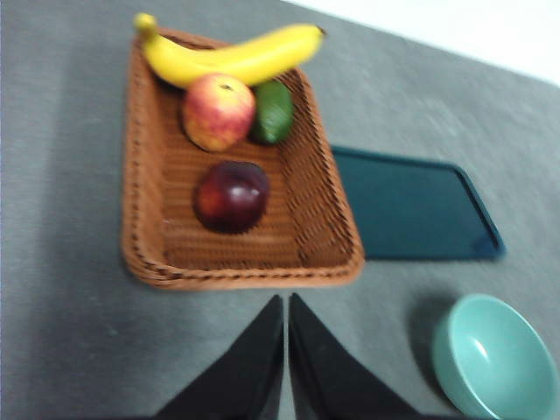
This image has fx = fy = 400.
Which horizontal direction does the bowl located at <494, 367> take toward the red-and-yellow apple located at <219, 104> in this image, right or left?
(A) right (B) left
B
Can you tell me which way the gripper should slide sideways to avoid the banana?
(A) left (B) right
B
Is the gripper to the right or left of the brown wicker basket located at <304, 244> in the image?
(A) right (B) left
B
Compared to the banana, is the brown wicker basket located at <304, 244> down or up on screen?
(A) up (B) down
B
Determine whether the red-and-yellow apple is down or up from the bowl located at <494, 367> in the image.
(A) up (B) down
A
